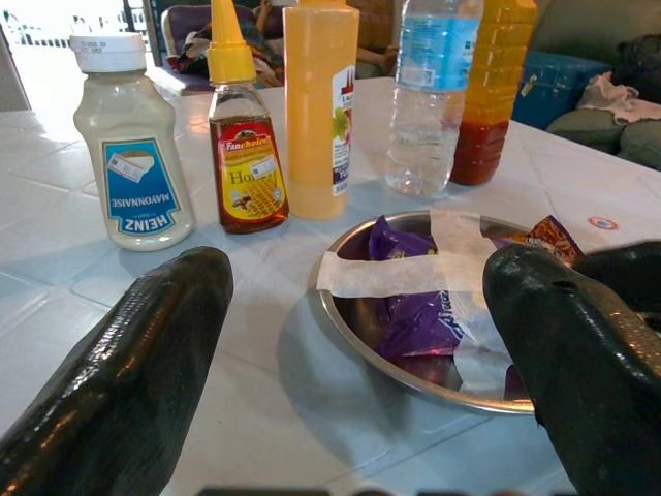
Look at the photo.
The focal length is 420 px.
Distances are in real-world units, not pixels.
distance from the point at (251,417) to the point at (610,222) is roughly 0.36 m
The straight-line distance between the point at (37,210) and the point at (603,348) is 0.43 m.
Weighing the point at (254,195) against the point at (371,412) for camera distance, the nearer is the point at (371,412).
The point at (313,219) and the point at (254,195) sit about 0.06 m from each other.
The image puts the point at (251,417) at a depth of 0.19 m.
Seen from the camera, the point at (313,219) lies at a depth of 0.35 m.
